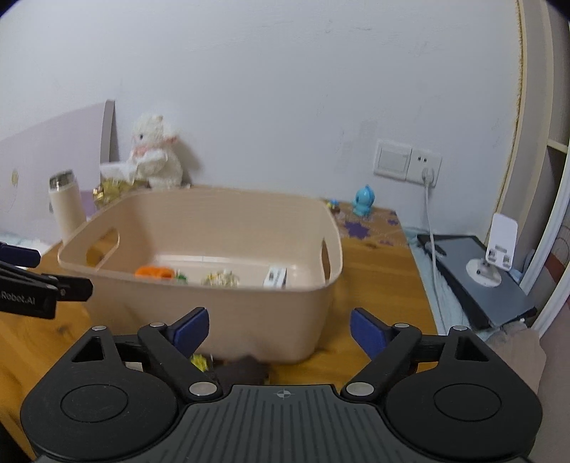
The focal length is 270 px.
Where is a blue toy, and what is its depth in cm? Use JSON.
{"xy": [365, 198], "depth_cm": 57.7}
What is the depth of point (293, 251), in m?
0.403
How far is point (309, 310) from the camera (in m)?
0.208
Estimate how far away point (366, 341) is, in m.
0.112
